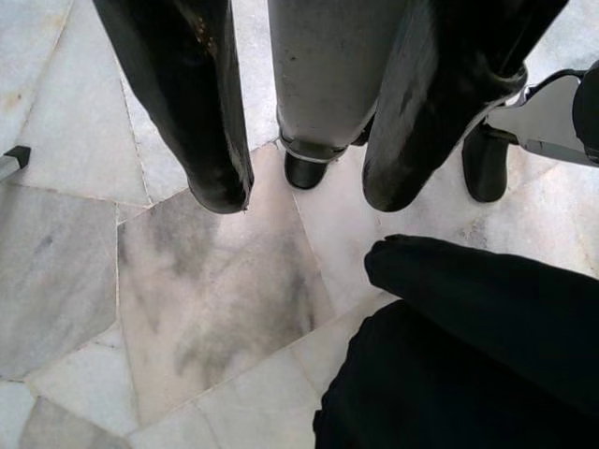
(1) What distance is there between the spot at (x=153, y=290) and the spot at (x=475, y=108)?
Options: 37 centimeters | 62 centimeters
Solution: 62 centimeters
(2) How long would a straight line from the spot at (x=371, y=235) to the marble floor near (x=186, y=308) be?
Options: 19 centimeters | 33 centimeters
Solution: 33 centimeters
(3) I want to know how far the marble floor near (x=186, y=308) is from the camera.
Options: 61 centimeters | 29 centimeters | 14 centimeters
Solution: 61 centimeters
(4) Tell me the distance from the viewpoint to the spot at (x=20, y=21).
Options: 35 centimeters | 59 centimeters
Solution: 59 centimeters
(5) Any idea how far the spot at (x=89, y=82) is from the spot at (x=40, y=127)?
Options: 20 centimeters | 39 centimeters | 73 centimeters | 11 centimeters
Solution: 11 centimeters
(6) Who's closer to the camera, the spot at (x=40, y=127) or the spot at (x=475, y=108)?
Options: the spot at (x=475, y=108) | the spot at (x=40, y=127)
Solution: the spot at (x=475, y=108)
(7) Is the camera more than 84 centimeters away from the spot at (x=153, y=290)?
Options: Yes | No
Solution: No
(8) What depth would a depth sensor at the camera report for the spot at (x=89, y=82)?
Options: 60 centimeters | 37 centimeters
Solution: 60 centimeters
